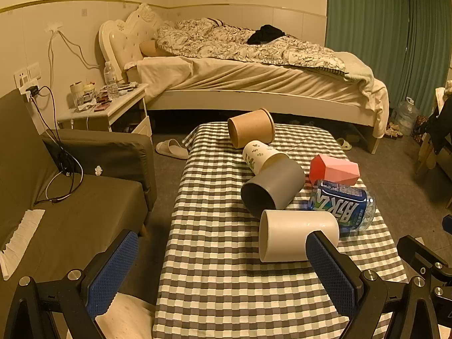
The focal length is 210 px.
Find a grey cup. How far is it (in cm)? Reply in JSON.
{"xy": [271, 188], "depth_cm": 28.9}
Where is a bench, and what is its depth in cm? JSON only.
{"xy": [229, 311], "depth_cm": 21.2}
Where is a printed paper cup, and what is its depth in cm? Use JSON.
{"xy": [258, 153], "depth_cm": 37.1}
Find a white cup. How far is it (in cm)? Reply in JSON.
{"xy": [295, 239], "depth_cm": 22.8}
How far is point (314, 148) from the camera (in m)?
0.488
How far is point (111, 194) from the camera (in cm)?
64.4
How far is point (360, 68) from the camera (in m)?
1.090
